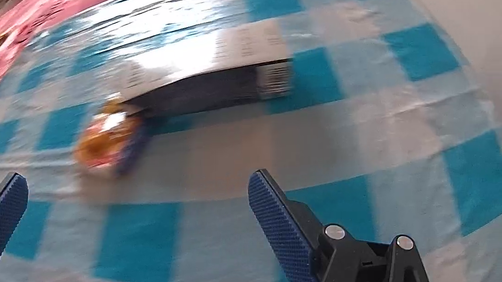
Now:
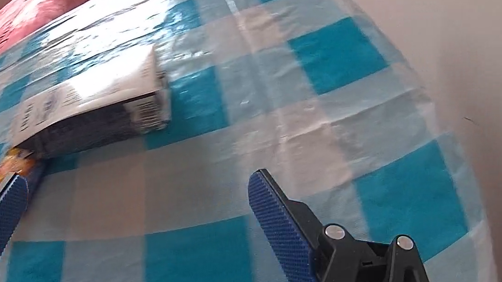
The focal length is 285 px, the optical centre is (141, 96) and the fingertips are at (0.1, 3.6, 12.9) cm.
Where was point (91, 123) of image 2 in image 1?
[216, 84]
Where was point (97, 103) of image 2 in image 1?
[229, 64]
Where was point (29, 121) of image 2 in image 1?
[140, 78]
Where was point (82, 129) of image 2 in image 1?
[204, 89]
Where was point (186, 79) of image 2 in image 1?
[300, 54]
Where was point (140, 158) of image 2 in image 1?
[263, 122]
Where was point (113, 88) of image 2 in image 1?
[242, 52]
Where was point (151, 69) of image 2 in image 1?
[280, 39]
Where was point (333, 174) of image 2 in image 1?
[427, 145]
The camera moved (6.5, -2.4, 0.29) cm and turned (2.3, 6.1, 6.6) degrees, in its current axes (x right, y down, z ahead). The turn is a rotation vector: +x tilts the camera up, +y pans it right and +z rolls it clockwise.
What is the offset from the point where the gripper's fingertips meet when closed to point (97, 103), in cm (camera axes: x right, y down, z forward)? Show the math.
Same point in image 1: (229, 64)
Lens distortion: small
Without the rotation = (229, 64) rotated by (-2.3, -6.1, -6.6) degrees = (193, 68)
Shift in x = 193 - 97 = 96 px
Pixels from centre = 193 - 141 = 52 px
Depth = (focal length * move right - pixels from centre * move ahead) / shift = (285 * 6.5 - 52 * 0.29) / 96 = (1852.5 - 15.08) / 96 = 1837.42 / 96 = 19.1 cm
Right of the camera = (x - centre x) * depth / focal length = (97 - 141) * 19.1 / 285 = -2.9 cm
Down from the camera = (y - centre y) * depth / focal length = (103 - 96) * 19.1 / 285 = 0.5 cm
From the fingertips = (right, down, depth) - fingertips = (-2.9, 0.5, 19.1) - (0.1, 3.6, 12.9) = (-3.0, -3.1, 6.2) cm
Would the fingertips close on that exact spot? no
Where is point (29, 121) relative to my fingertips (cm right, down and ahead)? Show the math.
Same point in image 1: (140, 78)
Lens distortion: too large to triangulate
Estimated depth: about 21.6 cm
Right of the camera: about -9.0 cm
Down from the camera: about 2.0 cm
From the fingertips = (right, down, depth) - fingertips = (-9.0, 2.0, 21.6) - (0.1, 3.6, 12.9) = (-9.1, -1.6, 8.7) cm
Would the fingertips close on that exact spot? no
